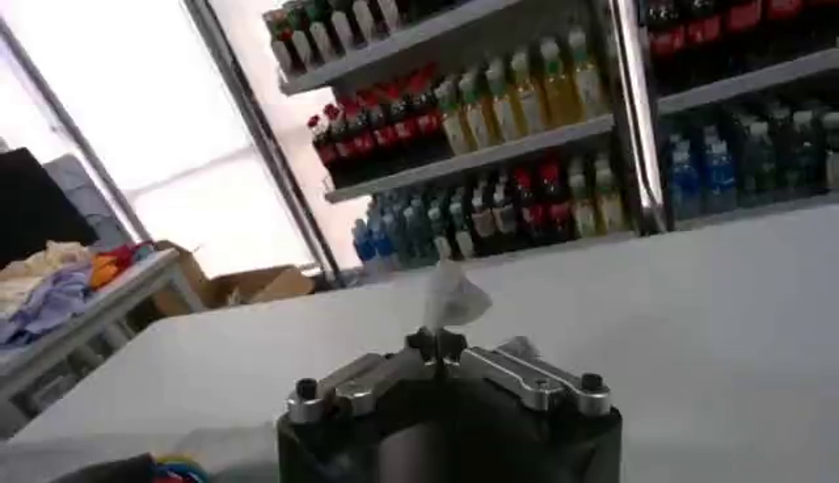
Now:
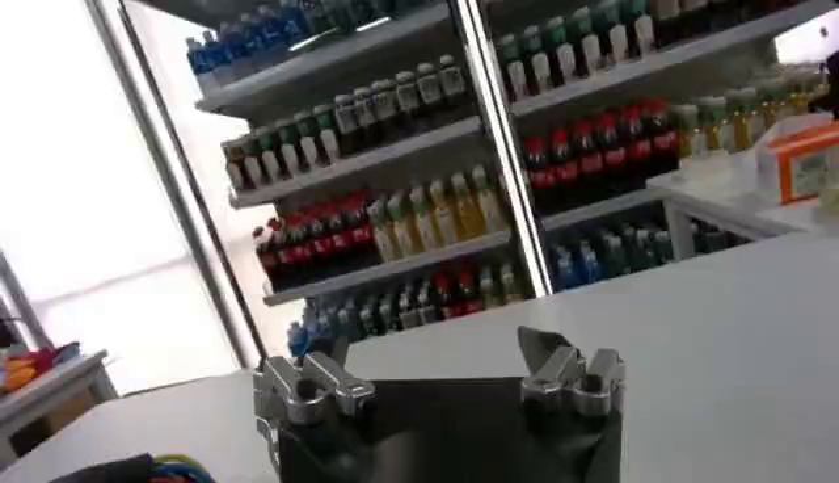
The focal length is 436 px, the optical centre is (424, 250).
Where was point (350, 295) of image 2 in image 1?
[418, 191]
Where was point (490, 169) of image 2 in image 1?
[592, 32]
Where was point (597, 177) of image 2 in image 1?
[749, 37]
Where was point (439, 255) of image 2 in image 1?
[521, 147]
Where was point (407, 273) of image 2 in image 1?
[482, 167]
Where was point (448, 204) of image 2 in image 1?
[535, 81]
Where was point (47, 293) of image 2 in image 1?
[134, 185]
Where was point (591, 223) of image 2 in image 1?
[728, 103]
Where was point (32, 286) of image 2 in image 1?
[119, 177]
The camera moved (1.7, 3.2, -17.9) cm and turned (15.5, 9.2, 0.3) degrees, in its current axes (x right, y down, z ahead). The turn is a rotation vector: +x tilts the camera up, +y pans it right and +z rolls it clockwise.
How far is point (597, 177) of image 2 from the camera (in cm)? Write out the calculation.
Same point in image 1: (749, 37)
Lens distortion: small
Without the rotation = (749, 37) rotated by (-15.5, -9.2, -0.3) degrees = (630, 180)
Shift in x = 630 - 597 = 33 px
Pixels from centre = 630 - 424 = 206 px
Depth = (focal length * move right - pixels from centre * move ahead) / shift = (436 * 1.7 - 206 * (-17.9)) / 33 = (741.2 - (-3687.4)) / 33 = 4428.6 / 33 = 134.2 cm
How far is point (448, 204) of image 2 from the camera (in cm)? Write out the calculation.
Same point in image 1: (535, 81)
Lens distortion: small
Without the rotation = (535, 81) rotated by (-15.5, -9.2, -0.3) degrees = (457, 209)
Shift in x = 457 - 448 = 9 px, too small to triangulate
Estimated depth ~ 138.3 cm
